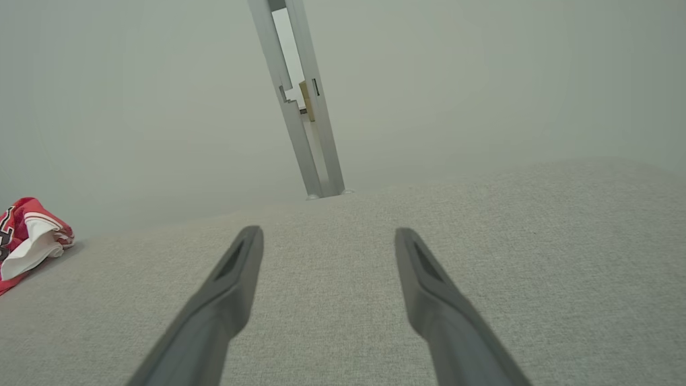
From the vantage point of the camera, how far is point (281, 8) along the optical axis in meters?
0.657

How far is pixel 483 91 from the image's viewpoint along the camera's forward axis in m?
0.700

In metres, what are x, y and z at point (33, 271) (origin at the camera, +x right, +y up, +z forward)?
(-0.510, -0.128, 0.488)

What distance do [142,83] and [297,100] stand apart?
1.175 ft

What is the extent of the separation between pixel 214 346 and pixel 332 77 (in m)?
0.689

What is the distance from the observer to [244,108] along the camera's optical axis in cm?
73.9

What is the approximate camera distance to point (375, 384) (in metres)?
0.216

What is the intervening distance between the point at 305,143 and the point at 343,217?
39.5cm

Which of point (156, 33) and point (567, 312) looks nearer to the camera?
point (567, 312)

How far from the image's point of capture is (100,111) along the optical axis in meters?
0.754

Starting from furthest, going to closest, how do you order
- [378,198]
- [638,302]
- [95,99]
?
[95,99] > [378,198] > [638,302]

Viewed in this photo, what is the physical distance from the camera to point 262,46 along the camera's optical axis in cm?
68.4

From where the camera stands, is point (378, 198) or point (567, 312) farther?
point (378, 198)

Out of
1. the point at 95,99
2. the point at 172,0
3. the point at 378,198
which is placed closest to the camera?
the point at 378,198

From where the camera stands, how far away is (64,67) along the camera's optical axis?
708 millimetres

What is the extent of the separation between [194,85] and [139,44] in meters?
0.141

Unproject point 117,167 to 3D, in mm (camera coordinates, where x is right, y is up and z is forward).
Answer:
(-588, 68, 817)

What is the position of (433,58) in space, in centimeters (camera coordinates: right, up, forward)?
(17.6, 26.4, 67.5)

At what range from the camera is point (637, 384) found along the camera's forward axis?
0.187 metres

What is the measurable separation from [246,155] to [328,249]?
508 mm

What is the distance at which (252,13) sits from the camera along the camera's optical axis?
656mm

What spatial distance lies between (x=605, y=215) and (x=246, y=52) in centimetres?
65.9

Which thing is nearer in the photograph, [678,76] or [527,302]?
[527,302]
